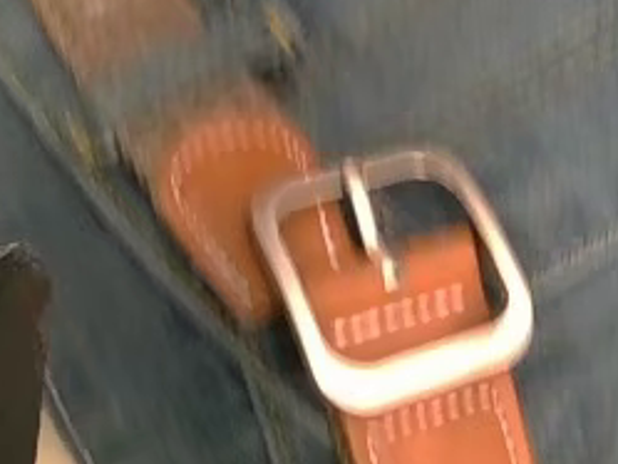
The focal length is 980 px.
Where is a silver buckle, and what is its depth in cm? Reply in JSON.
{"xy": [363, 388], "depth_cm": 15.8}
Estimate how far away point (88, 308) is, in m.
0.181
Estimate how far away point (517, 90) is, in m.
0.201
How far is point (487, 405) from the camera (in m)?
0.167
